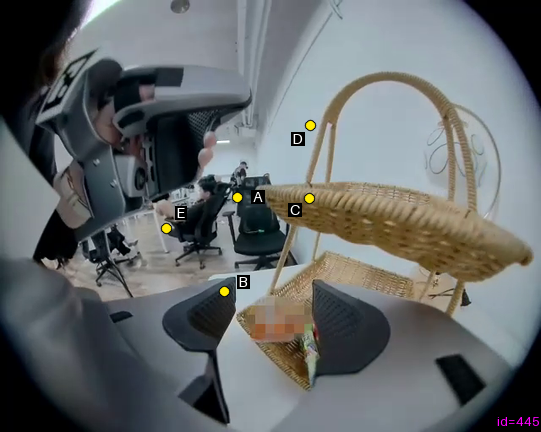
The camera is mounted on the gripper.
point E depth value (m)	2.383
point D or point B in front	point B
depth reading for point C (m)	0.063
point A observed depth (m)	1.517
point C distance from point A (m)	1.533
